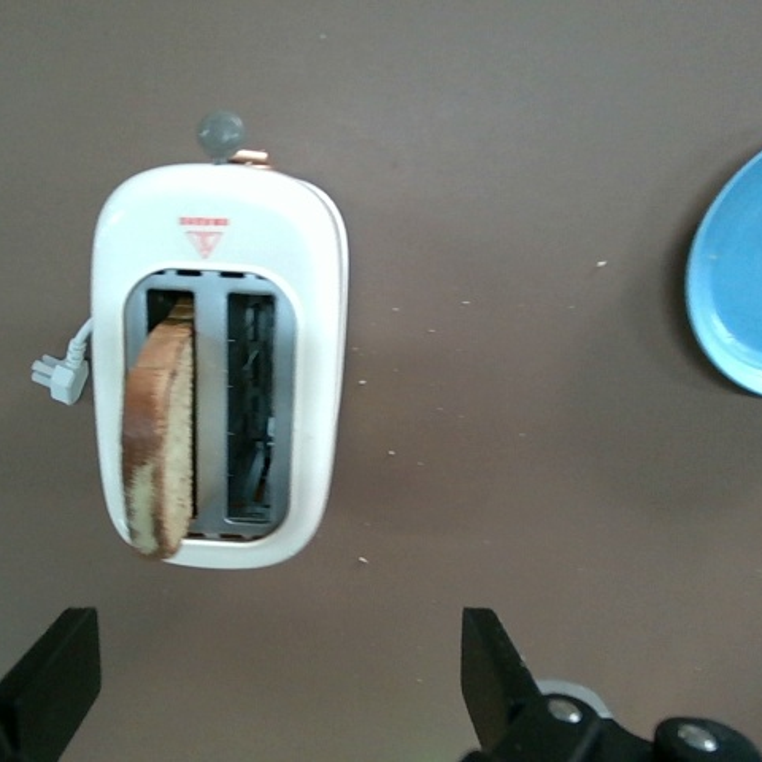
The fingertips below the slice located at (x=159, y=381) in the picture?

yes

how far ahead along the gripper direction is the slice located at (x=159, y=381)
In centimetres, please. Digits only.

10.6

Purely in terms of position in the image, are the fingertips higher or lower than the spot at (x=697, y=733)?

higher

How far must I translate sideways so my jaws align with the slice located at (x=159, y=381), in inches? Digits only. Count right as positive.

-2.3

